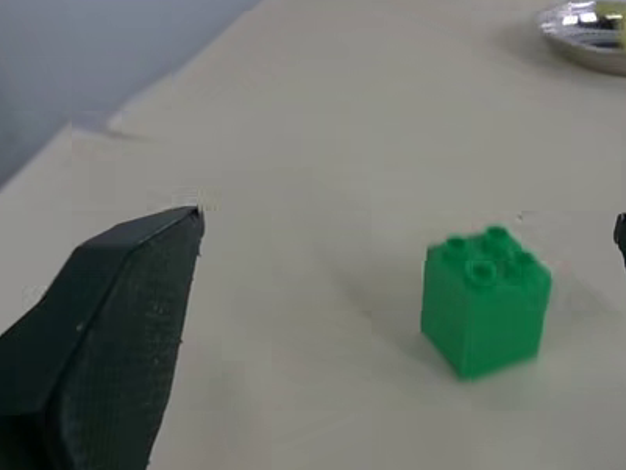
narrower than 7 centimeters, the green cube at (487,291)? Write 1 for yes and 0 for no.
1
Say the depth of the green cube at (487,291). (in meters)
0.202
